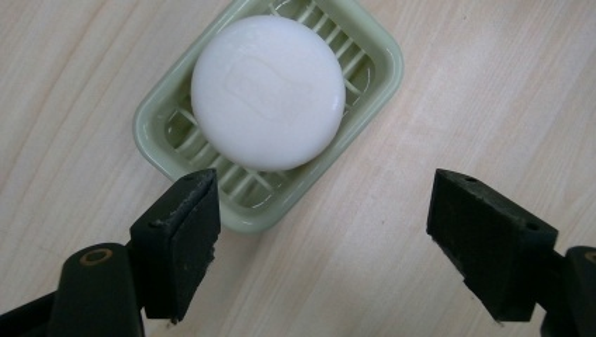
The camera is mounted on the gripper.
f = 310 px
Q: I need to know which is nearer the camera, the green dish or the white soap.
A: the white soap
Q: Could a parallel gripper set to 0.03 m close around the white soap?
A: no
Q: Not the pixel distance, the real one: how far is the green dish near (377, 77) from the white soap near (267, 90)? In m, please.
A: 0.064 m
